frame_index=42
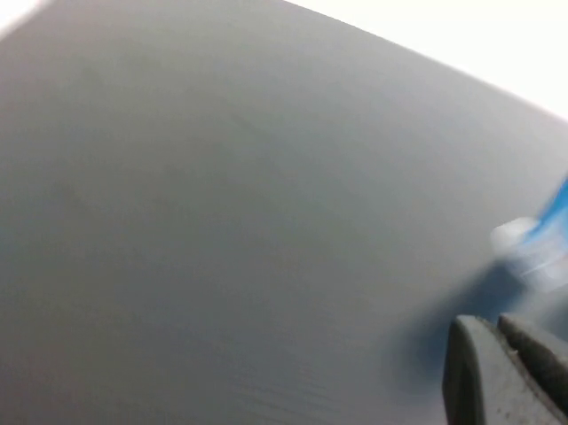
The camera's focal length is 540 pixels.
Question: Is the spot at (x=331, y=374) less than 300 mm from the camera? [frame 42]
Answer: yes

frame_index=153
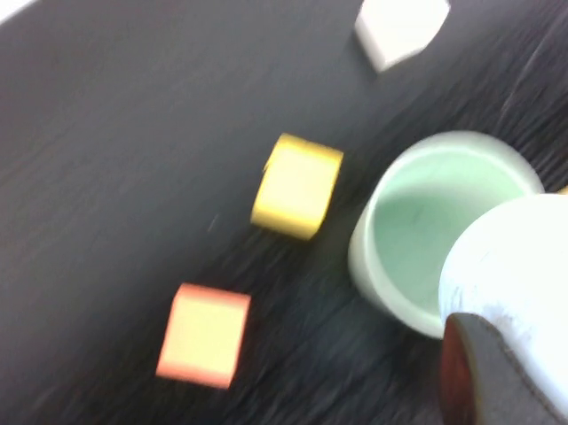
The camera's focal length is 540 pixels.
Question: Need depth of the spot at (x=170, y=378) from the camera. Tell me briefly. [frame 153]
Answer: The camera depth at the spot at (x=170, y=378) is 299 mm.

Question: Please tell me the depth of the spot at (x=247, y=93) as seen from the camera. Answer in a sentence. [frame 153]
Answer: The z-distance from the camera to the spot at (x=247, y=93) is 340 mm.

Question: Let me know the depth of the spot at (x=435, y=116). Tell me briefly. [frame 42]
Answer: The camera depth at the spot at (x=435, y=116) is 464 mm.

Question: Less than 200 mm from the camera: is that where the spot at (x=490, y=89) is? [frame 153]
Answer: no

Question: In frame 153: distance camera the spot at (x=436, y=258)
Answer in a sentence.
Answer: The estimated depth of the spot at (x=436, y=258) from the camera is 316 mm.

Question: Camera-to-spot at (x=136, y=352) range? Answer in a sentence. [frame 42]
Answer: The distance from the camera to the spot at (x=136, y=352) comes out to 170 mm.

